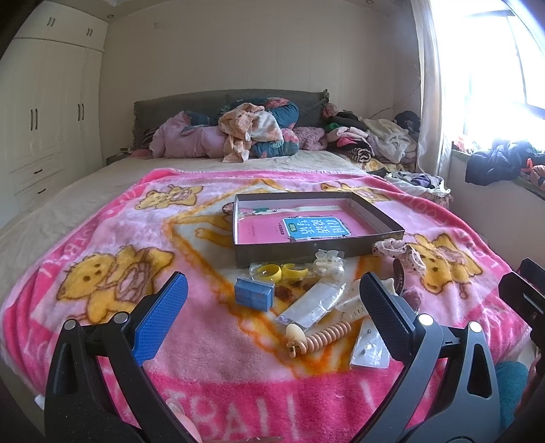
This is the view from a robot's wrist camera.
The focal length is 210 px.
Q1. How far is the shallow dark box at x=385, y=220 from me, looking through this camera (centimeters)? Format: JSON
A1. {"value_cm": 39.4}

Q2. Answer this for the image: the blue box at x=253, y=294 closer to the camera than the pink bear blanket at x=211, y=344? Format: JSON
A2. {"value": false}

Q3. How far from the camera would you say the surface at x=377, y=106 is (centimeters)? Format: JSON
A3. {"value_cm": 211.1}

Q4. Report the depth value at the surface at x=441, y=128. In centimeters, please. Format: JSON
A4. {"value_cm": 124.2}

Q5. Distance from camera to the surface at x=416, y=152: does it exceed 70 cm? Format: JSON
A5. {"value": true}

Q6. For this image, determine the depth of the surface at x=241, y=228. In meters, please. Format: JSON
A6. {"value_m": 0.411}

